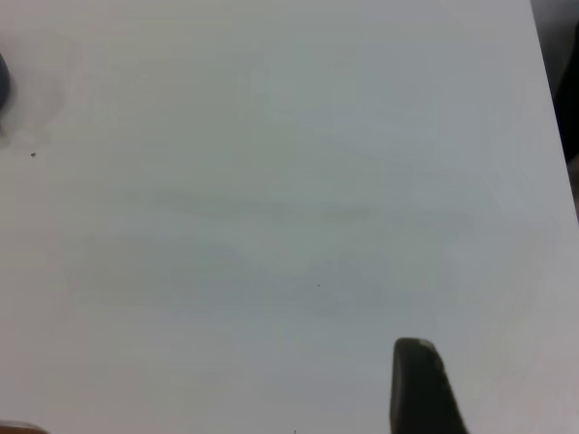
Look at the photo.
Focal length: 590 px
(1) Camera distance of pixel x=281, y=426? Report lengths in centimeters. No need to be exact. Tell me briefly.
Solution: Roughly 45 cm.
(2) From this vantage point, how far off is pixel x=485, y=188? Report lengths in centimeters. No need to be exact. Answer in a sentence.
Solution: Pixel x=485, y=188 sits about 57 cm away.
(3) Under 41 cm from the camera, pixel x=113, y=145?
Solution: No.
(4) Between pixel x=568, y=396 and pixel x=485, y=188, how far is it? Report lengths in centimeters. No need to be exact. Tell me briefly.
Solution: approx 20 cm
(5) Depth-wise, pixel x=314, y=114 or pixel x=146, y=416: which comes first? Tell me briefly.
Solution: Closer: pixel x=146, y=416
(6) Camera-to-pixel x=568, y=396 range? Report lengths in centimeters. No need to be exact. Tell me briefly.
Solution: 47 cm from the camera.
